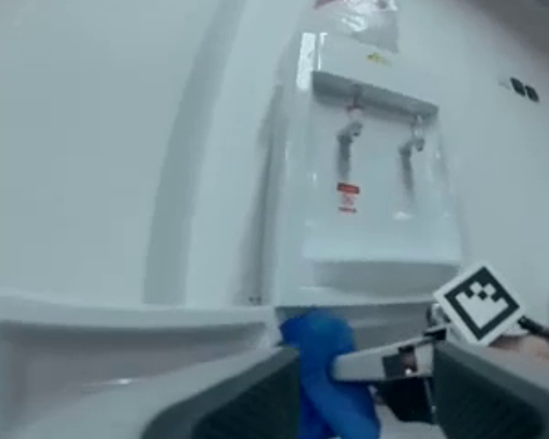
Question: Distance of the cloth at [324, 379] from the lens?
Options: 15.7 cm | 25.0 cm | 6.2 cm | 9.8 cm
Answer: 25.0 cm

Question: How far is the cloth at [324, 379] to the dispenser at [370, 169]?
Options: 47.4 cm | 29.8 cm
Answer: 29.8 cm

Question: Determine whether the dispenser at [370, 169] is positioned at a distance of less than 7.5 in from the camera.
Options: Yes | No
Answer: No

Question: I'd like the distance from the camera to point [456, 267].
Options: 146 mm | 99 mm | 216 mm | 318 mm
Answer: 318 mm

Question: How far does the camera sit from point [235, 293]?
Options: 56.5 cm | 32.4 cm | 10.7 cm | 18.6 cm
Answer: 56.5 cm

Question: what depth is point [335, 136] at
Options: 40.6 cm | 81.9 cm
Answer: 40.6 cm

